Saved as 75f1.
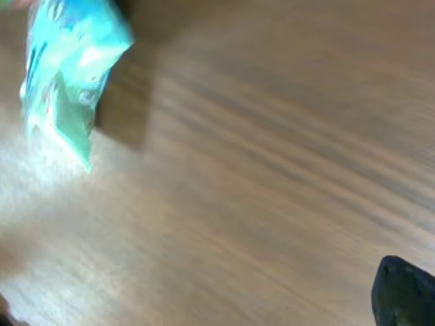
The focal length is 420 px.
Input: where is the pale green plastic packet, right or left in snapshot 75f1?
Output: left
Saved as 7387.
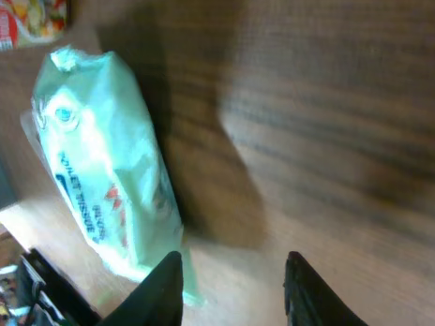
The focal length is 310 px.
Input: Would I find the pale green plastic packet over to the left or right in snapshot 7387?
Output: left
